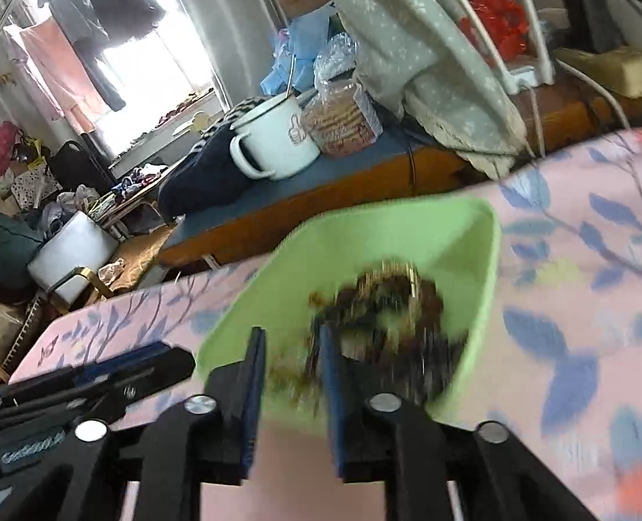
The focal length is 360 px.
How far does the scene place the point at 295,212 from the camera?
1.300 ft

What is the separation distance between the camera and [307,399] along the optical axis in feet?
0.692

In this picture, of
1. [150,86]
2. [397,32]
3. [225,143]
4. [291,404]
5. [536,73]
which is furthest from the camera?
[150,86]

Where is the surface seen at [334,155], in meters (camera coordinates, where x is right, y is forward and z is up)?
(0.017, 0.402, 0.122)

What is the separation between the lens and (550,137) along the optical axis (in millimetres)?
276

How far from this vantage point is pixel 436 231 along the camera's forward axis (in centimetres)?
24.5

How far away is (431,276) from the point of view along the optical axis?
0.834 feet

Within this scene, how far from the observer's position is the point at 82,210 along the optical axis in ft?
5.777

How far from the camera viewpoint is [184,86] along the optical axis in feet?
5.630

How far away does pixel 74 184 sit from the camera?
75.54 inches

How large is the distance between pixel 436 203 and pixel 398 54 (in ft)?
0.522

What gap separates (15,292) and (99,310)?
134.9 cm

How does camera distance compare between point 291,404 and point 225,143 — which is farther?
point 225,143

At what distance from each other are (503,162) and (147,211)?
1.797m

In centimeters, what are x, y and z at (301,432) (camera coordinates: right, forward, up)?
(-1.1, 20.3, -10.7)

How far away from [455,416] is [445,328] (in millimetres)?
61

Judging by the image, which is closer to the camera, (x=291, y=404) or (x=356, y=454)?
(x=356, y=454)

